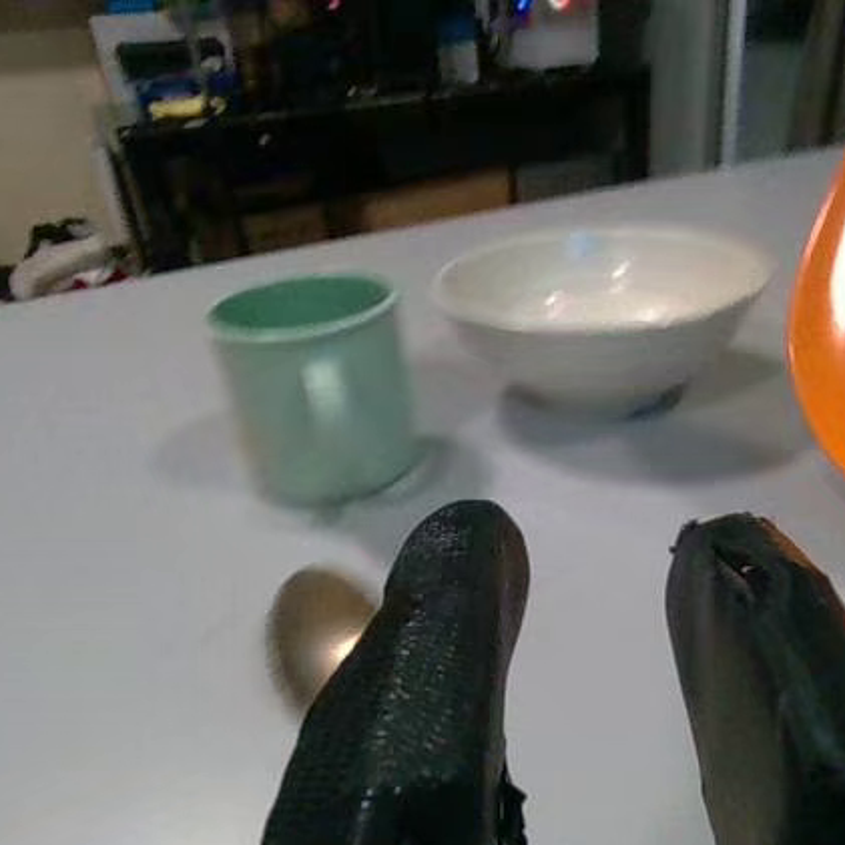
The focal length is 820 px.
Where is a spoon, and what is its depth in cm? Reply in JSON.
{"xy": [318, 629], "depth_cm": 25.9}
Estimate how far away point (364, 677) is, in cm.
6.7
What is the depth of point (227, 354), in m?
0.314
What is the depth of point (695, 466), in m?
0.360
